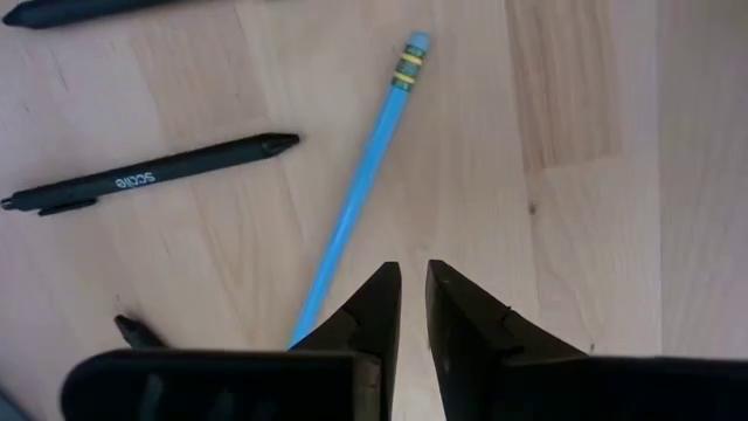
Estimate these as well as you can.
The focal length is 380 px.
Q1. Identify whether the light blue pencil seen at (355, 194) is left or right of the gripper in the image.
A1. Left

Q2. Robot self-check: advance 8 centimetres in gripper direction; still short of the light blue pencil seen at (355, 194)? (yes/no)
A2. No

